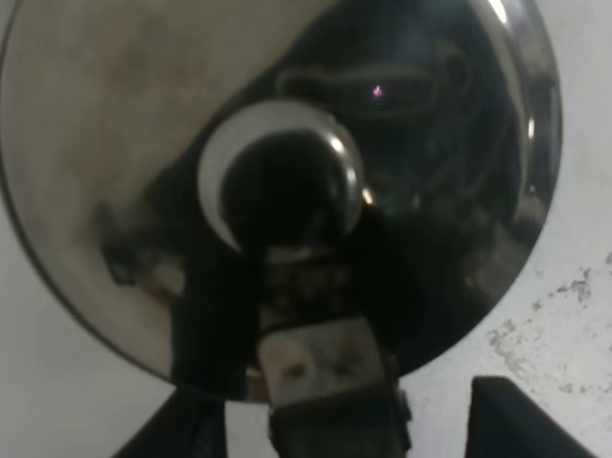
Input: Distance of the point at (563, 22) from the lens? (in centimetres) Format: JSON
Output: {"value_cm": 17.6}
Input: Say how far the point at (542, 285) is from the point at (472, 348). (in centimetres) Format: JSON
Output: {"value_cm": 2.5}
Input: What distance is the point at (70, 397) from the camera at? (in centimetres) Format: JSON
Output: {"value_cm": 20.0}
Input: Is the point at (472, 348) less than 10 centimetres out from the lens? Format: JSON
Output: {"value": false}
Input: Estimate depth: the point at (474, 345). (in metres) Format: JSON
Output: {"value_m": 0.196}
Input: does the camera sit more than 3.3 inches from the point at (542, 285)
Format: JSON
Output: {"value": true}
